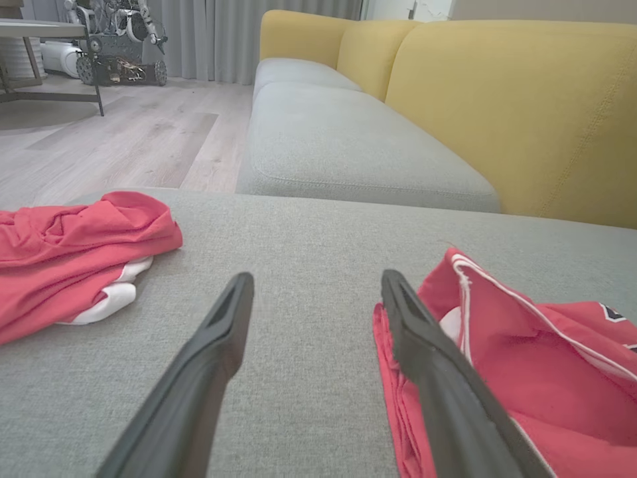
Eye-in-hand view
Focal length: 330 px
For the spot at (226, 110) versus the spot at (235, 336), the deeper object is the spot at (226, 110).
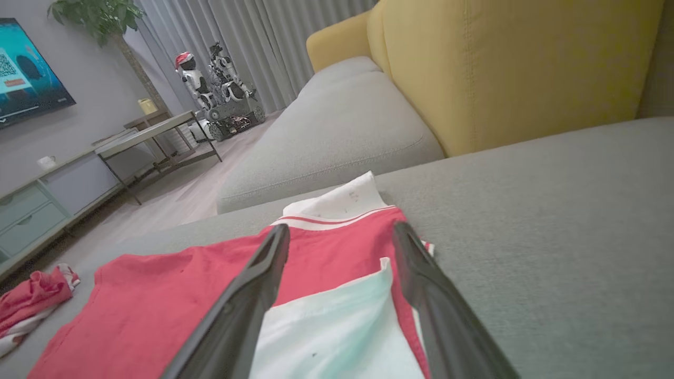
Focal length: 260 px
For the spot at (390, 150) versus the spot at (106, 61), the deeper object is the spot at (106, 61).
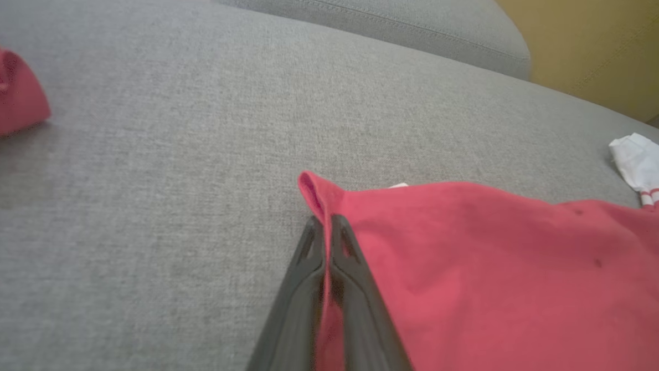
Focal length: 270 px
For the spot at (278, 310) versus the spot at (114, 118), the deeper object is the spot at (114, 118).
